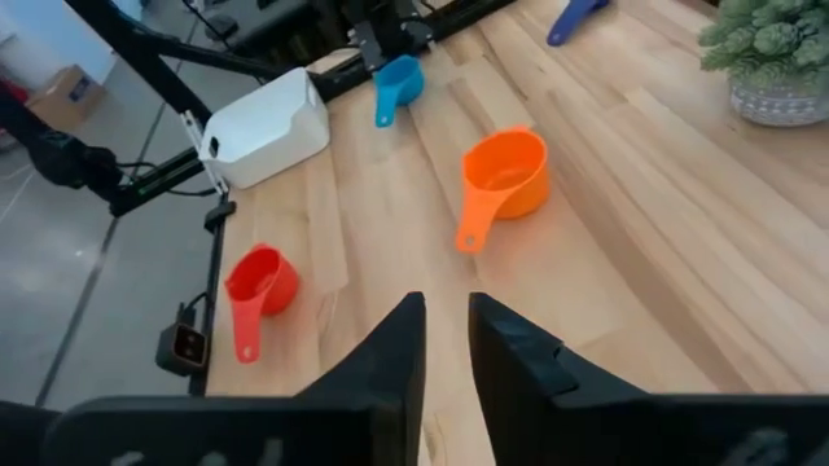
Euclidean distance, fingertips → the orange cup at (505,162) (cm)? Roughly 37.2 centimeters.
